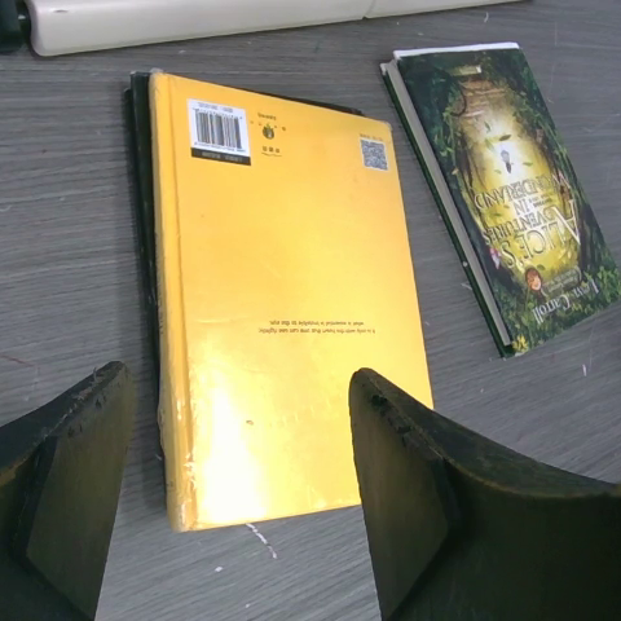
Can u tell how long the yellow book @ <287, 304> is
(Unit: mm) -> Around 213 mm long.
How far is the yellow book @ <287, 304> to the green-gold Alice book @ <540, 265>? (Unit: mm) -> Somewhere around 226 mm.
the depth at the yellow book @ <287, 304>? (Unit: mm) -> I'd say 273 mm.
